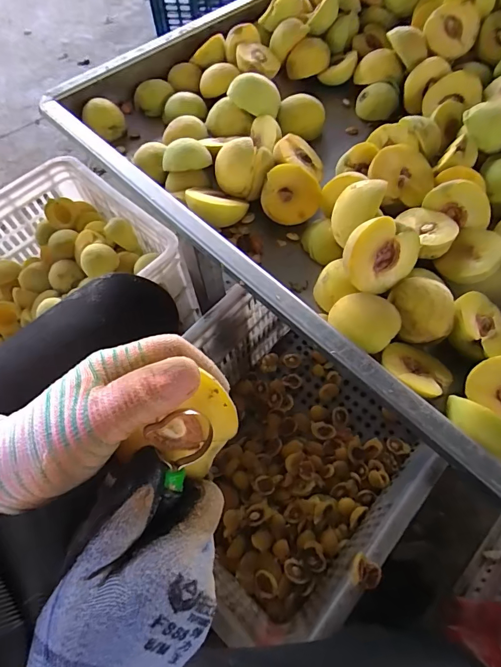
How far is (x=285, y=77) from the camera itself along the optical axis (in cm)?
60.6

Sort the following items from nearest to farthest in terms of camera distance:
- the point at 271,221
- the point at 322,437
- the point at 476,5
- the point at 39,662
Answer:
the point at 39,662
the point at 271,221
the point at 476,5
the point at 322,437

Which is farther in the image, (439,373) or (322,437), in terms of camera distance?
(322,437)

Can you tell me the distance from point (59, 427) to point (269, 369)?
0.617 m

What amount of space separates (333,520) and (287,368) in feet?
0.933

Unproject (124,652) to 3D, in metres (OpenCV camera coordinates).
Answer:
(-0.056, 0.141, 0.176)

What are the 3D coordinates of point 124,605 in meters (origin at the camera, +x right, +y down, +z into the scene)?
(-0.056, 0.120, 0.177)

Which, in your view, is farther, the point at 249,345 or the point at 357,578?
the point at 249,345

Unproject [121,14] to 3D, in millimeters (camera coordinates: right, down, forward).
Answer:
(-514, -1273, 1590)

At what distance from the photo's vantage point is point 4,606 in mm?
279

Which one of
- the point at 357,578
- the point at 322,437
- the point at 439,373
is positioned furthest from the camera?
the point at 322,437

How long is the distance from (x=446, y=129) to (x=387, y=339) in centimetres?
32.5

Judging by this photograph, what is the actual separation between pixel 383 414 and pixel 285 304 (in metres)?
0.475

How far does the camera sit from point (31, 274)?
0.730 meters

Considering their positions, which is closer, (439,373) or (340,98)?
(439,373)

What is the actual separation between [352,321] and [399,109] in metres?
0.383

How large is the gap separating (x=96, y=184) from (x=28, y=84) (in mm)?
987

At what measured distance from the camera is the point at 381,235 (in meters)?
0.341

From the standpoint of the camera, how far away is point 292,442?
2.326ft

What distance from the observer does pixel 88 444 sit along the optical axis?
191mm

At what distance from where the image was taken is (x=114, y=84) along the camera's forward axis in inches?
22.81

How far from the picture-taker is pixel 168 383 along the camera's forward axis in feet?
0.639

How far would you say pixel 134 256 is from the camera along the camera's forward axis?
70.0 centimetres
